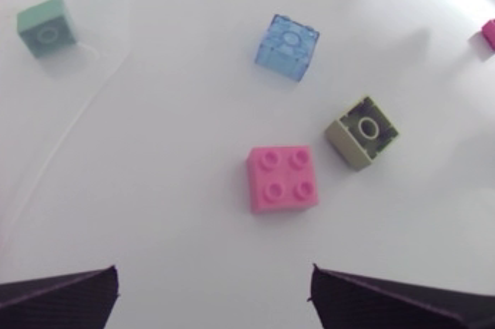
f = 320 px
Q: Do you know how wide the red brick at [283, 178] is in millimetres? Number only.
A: 34
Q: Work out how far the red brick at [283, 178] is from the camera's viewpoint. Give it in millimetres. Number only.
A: 160
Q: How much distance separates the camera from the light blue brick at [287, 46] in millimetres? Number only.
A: 177
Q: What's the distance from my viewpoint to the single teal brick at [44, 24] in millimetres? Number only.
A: 164
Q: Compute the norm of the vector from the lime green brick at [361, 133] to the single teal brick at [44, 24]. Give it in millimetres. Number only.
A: 202
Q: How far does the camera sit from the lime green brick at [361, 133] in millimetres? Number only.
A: 164
